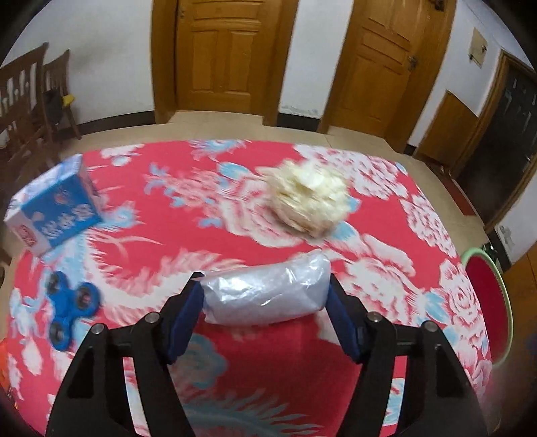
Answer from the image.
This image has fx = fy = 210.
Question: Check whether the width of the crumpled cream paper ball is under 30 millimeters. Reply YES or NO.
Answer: NO

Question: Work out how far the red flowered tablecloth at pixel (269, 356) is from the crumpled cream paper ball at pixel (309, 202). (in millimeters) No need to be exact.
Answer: 114 millimeters

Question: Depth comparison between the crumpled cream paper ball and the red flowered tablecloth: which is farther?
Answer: the crumpled cream paper ball

